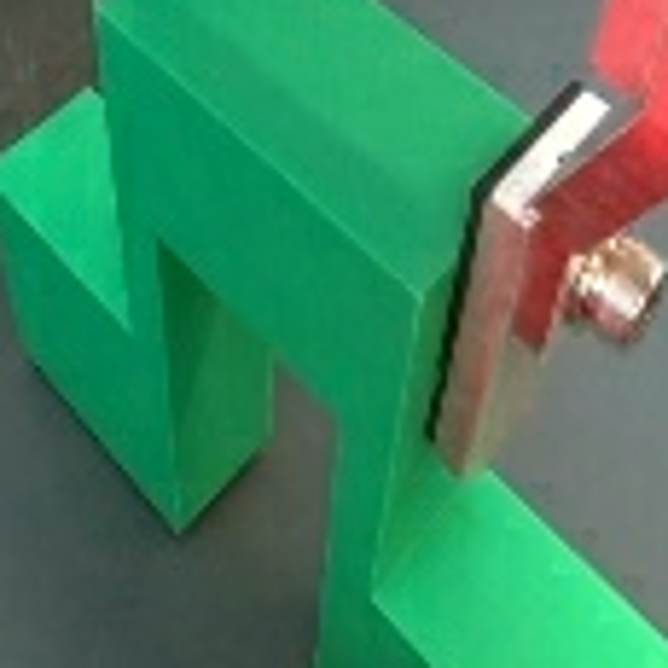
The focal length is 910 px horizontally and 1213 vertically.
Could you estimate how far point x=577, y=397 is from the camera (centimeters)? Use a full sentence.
The distance between the lens and point x=577, y=397 is 24 cm.

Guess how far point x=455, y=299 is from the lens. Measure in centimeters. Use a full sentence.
In this image, the depth of point x=455, y=299 is roughly 13 cm.

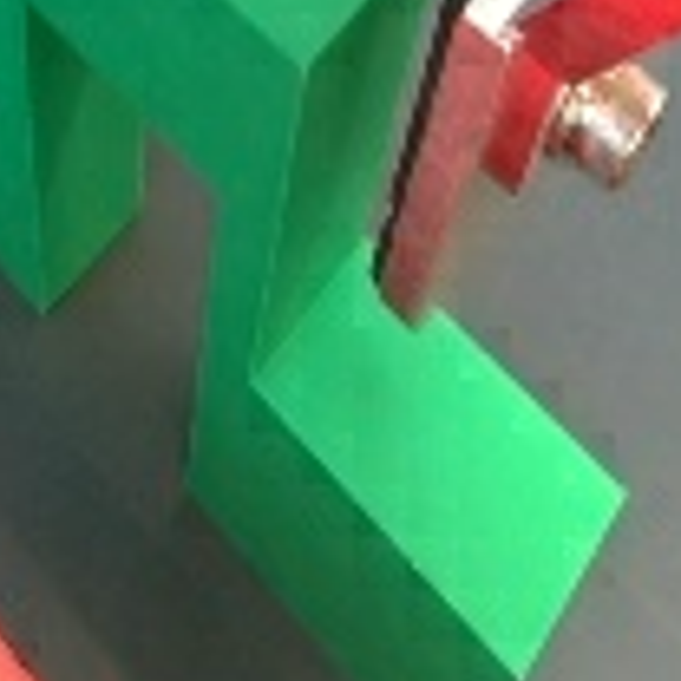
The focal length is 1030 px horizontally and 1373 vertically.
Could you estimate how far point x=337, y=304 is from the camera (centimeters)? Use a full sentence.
The distance between the lens and point x=337, y=304 is 17 cm.

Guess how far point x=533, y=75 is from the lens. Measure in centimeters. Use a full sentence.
In this image, the depth of point x=533, y=75 is roughly 12 cm.

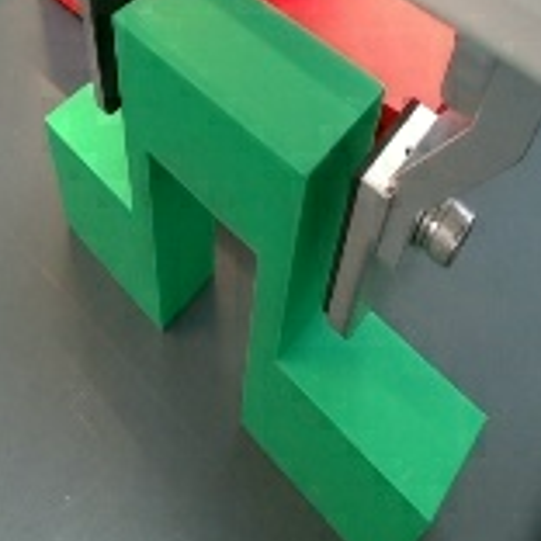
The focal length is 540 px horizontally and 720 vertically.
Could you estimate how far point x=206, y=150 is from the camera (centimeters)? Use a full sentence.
The distance between the lens and point x=206, y=150 is 13 cm.

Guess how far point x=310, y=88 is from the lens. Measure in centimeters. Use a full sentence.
In this image, the depth of point x=310, y=88 is roughly 12 cm.

